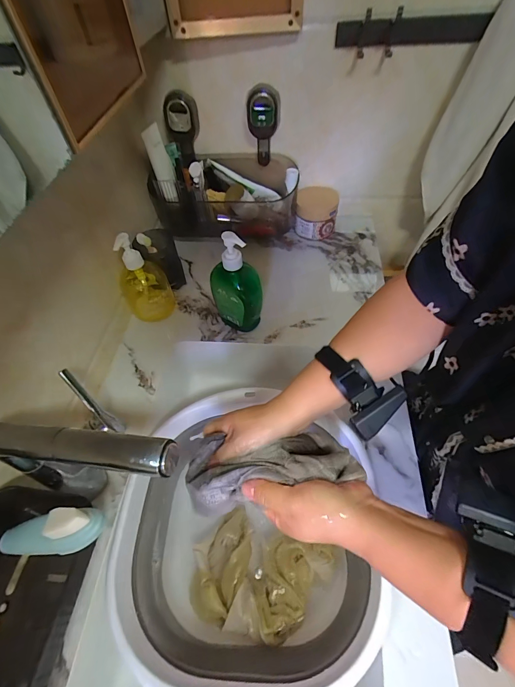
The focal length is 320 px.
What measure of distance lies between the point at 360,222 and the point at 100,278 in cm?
58.6

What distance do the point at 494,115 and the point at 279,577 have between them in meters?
0.773

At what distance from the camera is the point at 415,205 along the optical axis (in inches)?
28.82

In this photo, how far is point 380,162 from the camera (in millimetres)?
661

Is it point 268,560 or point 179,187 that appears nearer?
point 268,560

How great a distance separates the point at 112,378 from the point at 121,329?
0.098 metres

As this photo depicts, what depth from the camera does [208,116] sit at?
63.9 cm

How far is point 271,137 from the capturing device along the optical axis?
2.058 ft

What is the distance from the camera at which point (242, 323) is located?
1.839 feet

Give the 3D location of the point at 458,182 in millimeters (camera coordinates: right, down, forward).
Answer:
(383, -306, 606)

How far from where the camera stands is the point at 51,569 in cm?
34.8

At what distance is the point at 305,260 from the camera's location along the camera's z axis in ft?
2.303

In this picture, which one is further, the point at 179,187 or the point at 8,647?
the point at 179,187

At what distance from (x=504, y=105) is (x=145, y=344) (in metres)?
0.711

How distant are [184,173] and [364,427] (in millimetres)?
573

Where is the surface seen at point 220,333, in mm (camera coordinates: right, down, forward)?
(-69, -19, 592)

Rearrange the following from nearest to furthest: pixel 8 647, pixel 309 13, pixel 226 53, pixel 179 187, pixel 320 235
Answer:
pixel 8 647, pixel 309 13, pixel 226 53, pixel 179 187, pixel 320 235

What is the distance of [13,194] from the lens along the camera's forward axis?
0.736 meters

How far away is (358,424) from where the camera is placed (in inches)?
13.68

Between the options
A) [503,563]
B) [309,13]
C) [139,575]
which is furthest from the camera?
[309,13]

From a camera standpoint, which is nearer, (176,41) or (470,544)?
(470,544)

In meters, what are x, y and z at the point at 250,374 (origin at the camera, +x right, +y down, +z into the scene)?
(-0.013, 0.060, 0.621)

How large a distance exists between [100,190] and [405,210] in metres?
0.651
